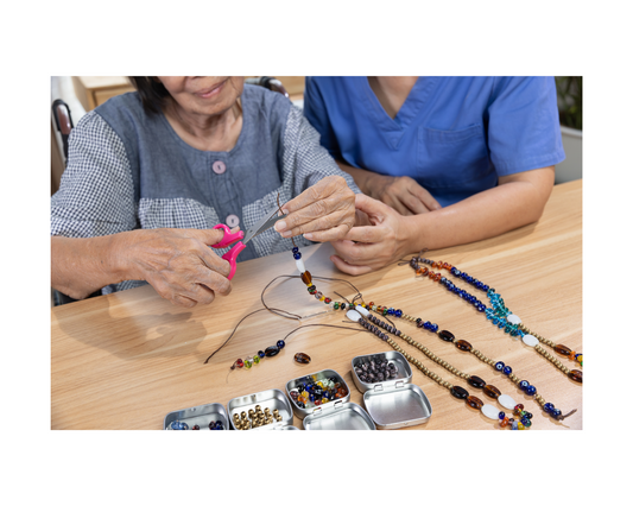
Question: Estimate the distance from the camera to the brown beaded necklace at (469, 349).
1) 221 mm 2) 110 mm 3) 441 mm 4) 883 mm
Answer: 4

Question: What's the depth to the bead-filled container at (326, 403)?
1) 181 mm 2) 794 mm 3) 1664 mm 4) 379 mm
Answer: 2

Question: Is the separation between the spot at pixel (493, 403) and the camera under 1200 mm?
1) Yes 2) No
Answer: 1

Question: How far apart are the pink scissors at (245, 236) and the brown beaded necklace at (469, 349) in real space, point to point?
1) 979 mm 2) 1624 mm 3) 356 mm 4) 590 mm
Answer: 3

